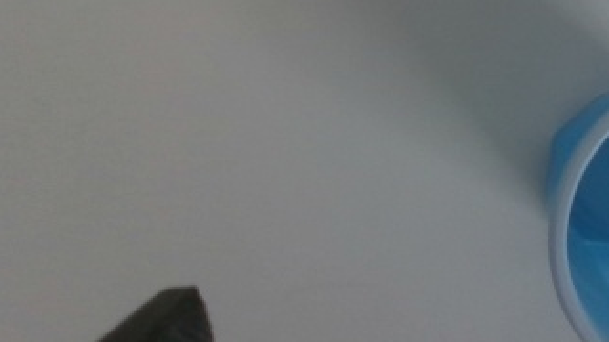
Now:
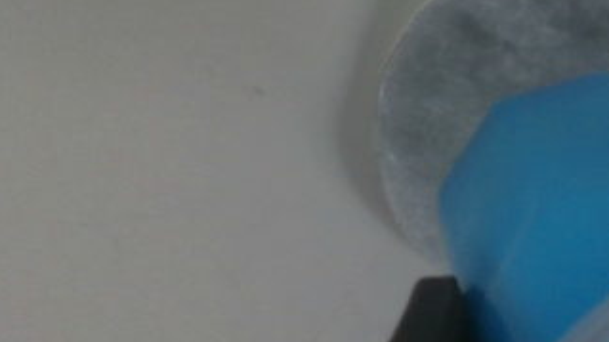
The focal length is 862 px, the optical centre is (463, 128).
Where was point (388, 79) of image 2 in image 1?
out of view
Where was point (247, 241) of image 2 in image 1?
out of view
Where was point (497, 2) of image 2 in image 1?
out of view
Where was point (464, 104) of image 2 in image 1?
out of view
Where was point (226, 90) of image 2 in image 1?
out of view
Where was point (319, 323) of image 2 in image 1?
out of view
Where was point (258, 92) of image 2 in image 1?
out of view
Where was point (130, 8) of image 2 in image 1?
out of view
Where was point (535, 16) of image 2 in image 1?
out of view
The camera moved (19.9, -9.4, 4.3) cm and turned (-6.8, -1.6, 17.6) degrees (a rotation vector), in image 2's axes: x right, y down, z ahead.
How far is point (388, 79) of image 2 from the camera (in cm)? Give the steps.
Match in image 1: out of view, so can't triangulate
Estimated depth ~ 20.9 cm
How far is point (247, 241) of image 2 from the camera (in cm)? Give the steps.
Match in image 1: out of view, so can't triangulate
Estimated depth ~ 21.8 cm
